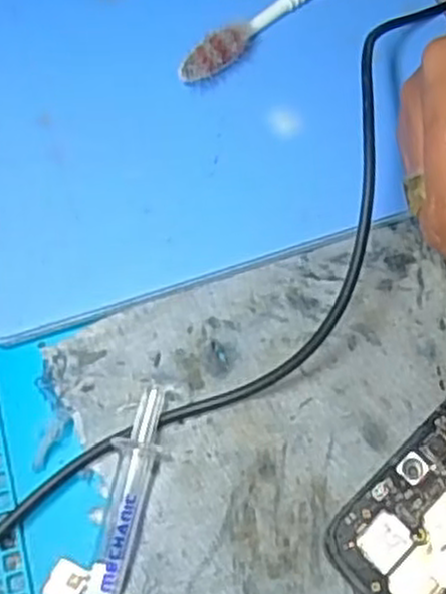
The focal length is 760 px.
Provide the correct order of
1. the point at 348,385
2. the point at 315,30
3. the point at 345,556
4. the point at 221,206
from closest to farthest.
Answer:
the point at 345,556, the point at 348,385, the point at 221,206, the point at 315,30

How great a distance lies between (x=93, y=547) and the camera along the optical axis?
247 millimetres

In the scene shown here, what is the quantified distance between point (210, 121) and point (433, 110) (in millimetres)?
110

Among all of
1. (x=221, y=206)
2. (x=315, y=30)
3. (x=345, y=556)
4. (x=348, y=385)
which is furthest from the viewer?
(x=315, y=30)

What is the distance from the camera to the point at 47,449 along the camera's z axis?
25.9cm

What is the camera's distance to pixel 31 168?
0.987 ft

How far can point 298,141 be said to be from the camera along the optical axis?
0.292 m

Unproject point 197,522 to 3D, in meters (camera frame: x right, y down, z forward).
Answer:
(-0.007, 0.068, 0.247)

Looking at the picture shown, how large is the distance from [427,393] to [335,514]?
49 mm

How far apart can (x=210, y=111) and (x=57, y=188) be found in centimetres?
6.6

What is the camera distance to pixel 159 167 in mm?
294

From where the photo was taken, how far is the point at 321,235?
27.1 cm

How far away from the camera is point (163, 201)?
28.8cm

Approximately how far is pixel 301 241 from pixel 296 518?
0.092 m

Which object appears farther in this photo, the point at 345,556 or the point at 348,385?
the point at 348,385

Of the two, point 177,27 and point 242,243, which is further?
point 177,27

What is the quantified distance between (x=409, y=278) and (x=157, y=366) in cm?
9.3

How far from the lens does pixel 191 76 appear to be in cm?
30.0

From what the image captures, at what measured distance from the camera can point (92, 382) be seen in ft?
0.858

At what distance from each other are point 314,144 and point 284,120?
17 millimetres

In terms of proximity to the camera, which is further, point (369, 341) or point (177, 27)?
point (177, 27)

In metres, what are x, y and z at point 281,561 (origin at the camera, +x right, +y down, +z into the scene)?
(0.019, 0.079, 0.241)

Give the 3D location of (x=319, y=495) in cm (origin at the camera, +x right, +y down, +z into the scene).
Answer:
(3.2, 6.2, 24.7)
